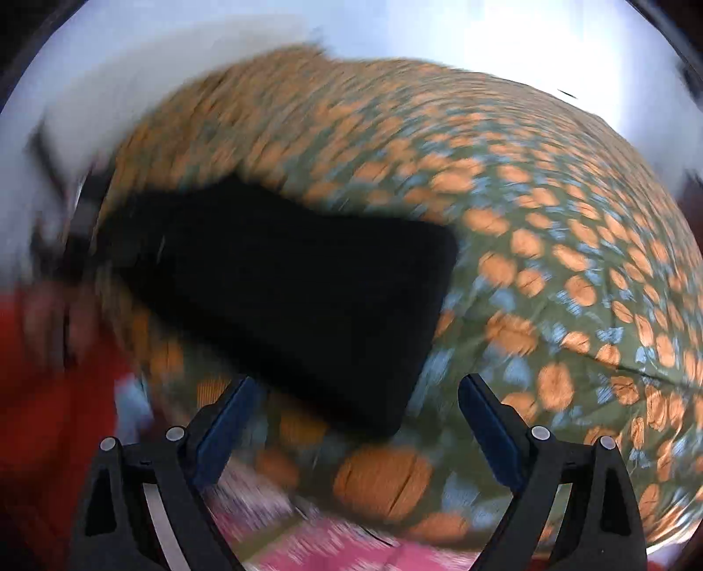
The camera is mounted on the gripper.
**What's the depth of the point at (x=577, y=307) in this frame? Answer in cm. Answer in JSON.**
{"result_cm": 18.6}

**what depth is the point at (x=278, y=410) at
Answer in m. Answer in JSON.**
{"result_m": 0.166}

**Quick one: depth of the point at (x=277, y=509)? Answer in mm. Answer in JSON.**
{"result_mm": 124}

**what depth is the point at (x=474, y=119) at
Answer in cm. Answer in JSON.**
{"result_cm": 46.2}

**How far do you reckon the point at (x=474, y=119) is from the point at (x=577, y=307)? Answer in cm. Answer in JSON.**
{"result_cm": 50.1}

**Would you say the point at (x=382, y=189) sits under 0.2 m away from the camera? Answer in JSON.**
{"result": false}

